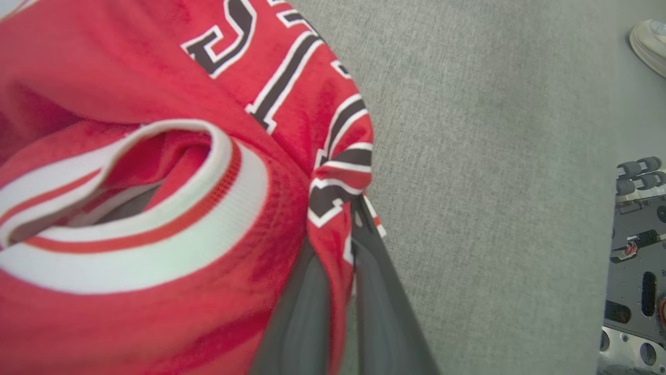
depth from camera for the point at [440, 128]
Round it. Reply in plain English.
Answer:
I'd say 5 in.
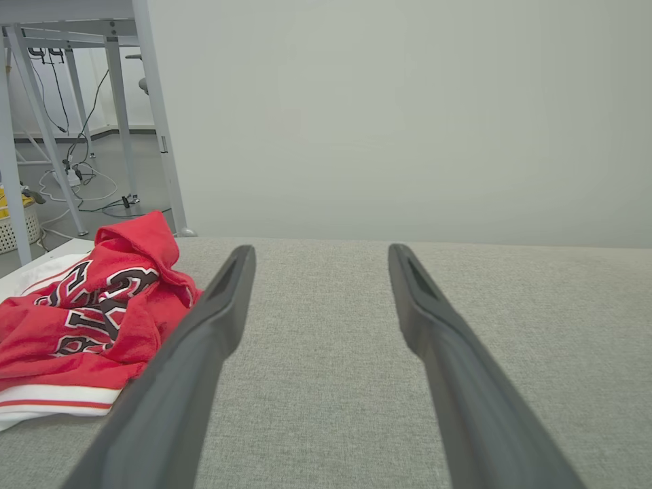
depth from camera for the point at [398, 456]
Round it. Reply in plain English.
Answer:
I'd say 9 in.
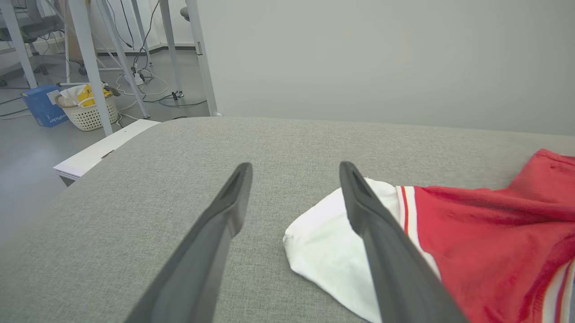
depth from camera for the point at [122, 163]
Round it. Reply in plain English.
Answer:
I'd say 13 in.
